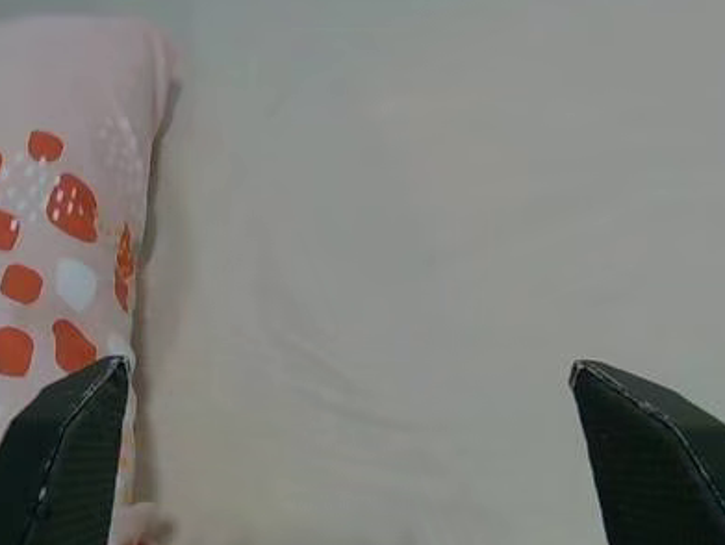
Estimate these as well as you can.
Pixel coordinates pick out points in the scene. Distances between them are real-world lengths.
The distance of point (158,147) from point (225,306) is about 7 inches.
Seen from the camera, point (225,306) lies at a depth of 19 inches.
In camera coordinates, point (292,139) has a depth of 23 inches.
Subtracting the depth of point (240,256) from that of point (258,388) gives -3 inches.
